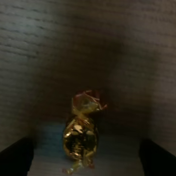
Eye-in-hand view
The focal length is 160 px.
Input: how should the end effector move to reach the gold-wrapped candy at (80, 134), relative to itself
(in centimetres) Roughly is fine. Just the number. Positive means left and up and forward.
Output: +0, +1, -1
